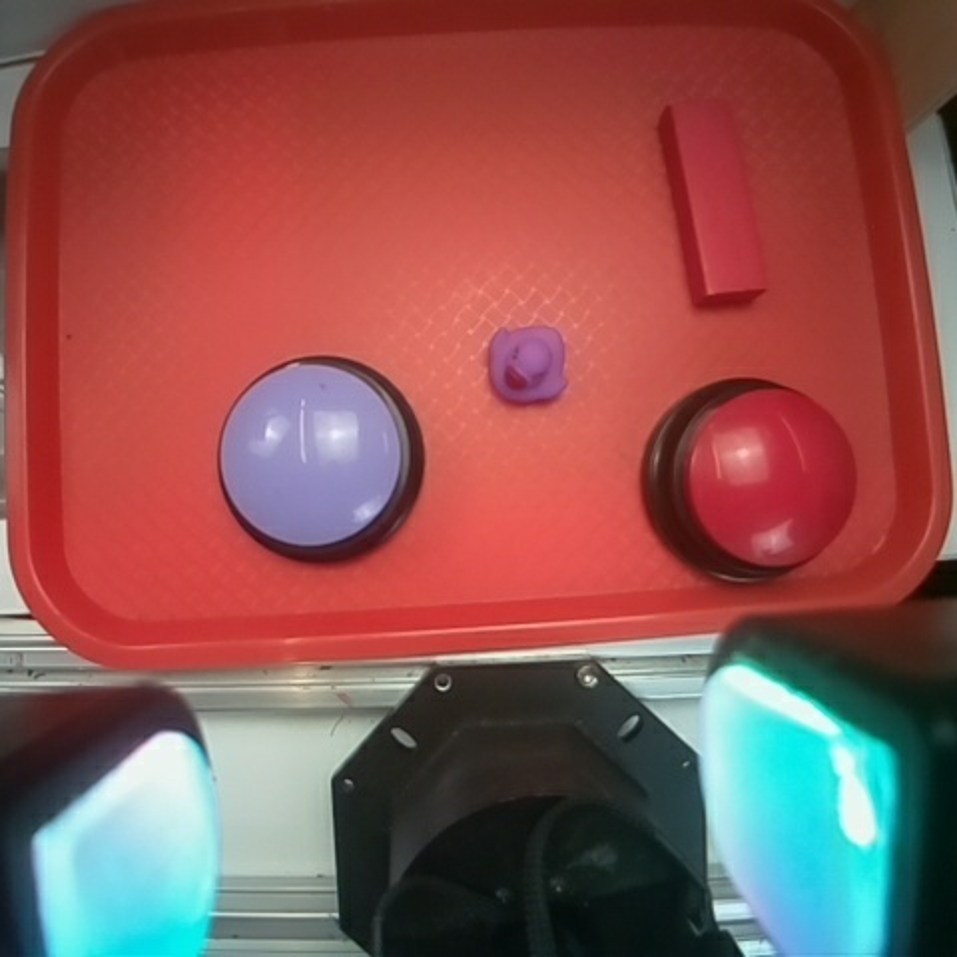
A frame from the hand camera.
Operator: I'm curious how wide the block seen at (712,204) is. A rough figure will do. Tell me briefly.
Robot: Close to 33 millimetres.
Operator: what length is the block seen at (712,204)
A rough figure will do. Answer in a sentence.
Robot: My estimate is 94 millimetres.
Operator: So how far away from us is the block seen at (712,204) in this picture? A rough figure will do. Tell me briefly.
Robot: Close to 285 millimetres.
